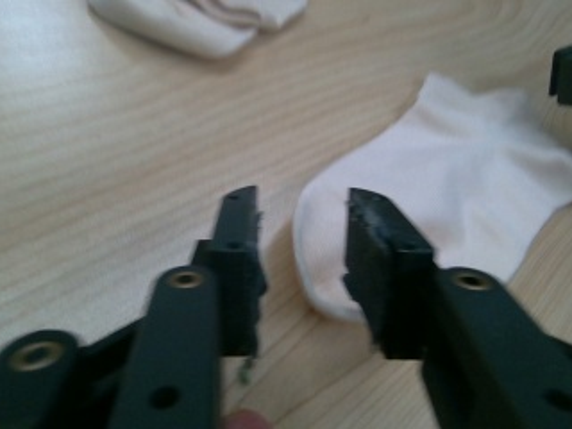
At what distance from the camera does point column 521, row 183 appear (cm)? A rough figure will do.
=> Point column 521, row 183 appears at a camera distance of 19 centimeters.
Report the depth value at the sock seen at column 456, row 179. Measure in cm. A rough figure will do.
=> The sock seen at column 456, row 179 is at a depth of 17 centimeters.
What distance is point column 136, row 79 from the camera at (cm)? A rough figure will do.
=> The image puts point column 136, row 79 at a depth of 15 centimeters.
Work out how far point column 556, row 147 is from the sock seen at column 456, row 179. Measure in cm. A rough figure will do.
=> The 3D distance between point column 556, row 147 and the sock seen at column 456, row 179 comes to 10 centimeters.
